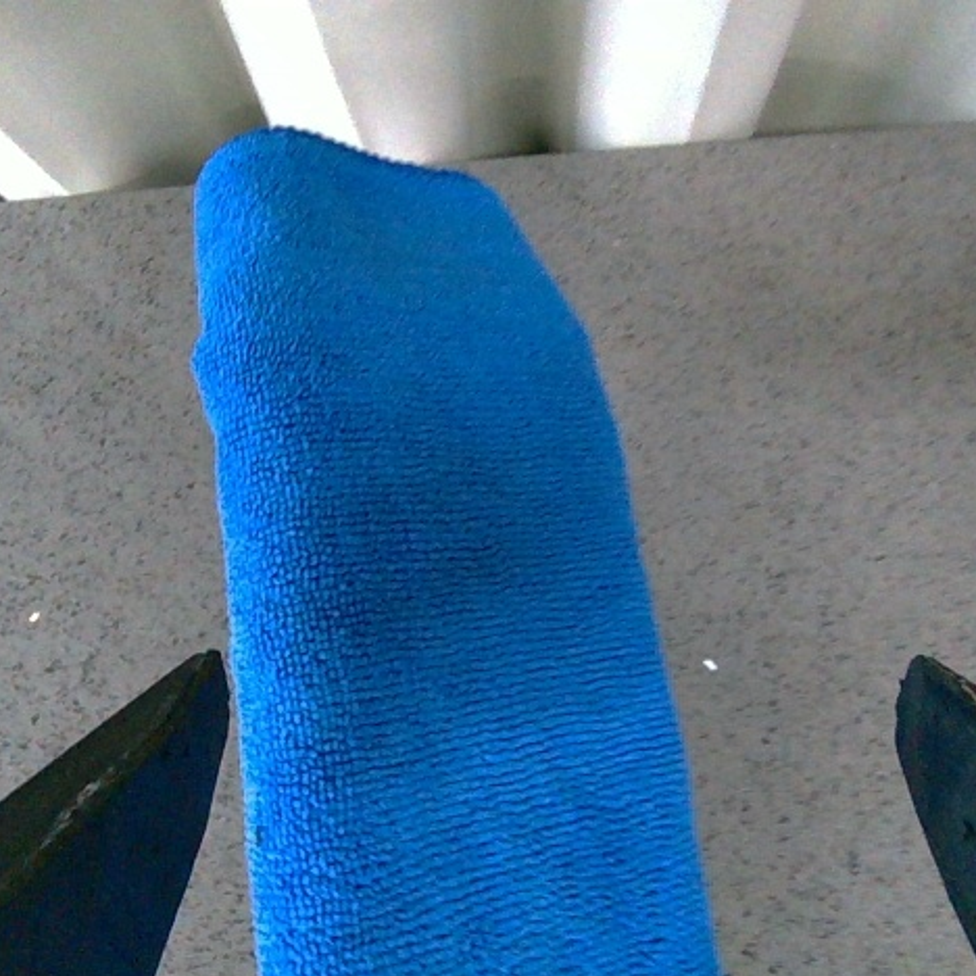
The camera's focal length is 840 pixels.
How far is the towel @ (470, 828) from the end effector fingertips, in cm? About 6.8 cm
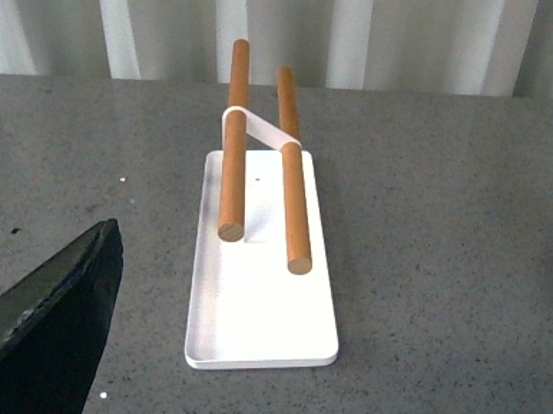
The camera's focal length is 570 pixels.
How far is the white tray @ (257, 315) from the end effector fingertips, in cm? About 35.1 cm
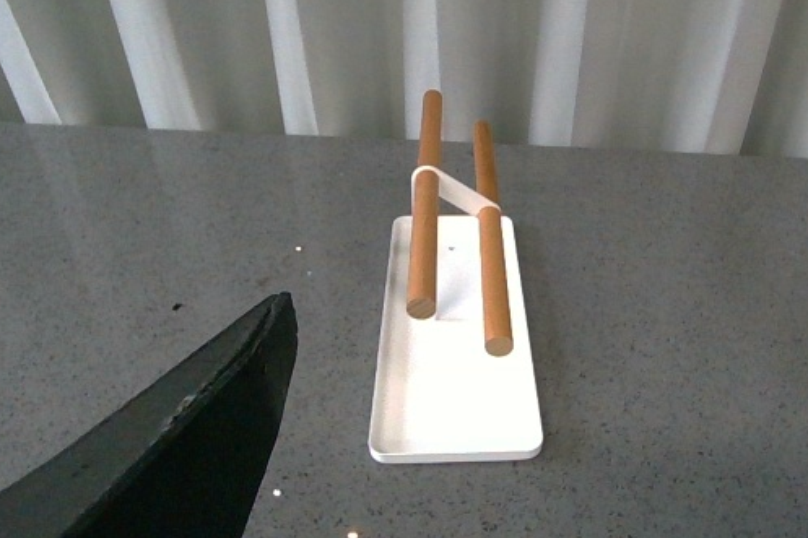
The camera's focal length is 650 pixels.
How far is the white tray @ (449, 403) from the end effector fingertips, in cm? About 35.1 cm
